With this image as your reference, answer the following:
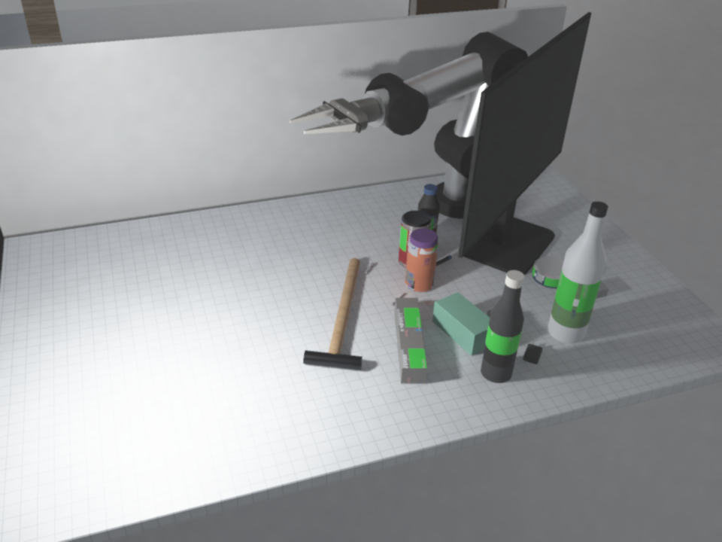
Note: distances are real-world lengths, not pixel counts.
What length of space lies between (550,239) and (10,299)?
1218 millimetres

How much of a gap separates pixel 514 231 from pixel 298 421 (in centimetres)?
78.1

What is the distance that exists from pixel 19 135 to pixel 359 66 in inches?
31.65

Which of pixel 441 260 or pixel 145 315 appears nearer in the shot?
pixel 145 315

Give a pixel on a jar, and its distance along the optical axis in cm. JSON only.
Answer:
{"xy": [421, 260], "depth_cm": 152.5}

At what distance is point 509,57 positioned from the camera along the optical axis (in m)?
1.62

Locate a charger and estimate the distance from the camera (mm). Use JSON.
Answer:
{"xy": [532, 353], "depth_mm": 1410}

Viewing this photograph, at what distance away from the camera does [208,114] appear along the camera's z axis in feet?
5.73

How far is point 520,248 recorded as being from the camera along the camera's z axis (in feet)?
5.63

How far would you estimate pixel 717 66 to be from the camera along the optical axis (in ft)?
15.36

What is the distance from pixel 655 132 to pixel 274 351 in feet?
10.22

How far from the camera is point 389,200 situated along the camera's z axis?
6.198 feet

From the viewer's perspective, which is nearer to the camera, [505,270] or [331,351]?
[331,351]

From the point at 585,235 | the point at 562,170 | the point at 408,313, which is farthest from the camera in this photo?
the point at 562,170

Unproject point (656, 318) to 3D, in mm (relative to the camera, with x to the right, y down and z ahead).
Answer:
(626, 99, 1538)

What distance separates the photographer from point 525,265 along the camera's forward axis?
1.66 meters

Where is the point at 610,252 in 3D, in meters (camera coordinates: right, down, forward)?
(0.593, -0.044, 1.730)

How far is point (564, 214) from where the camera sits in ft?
6.10

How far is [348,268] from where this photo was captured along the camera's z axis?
1611 millimetres
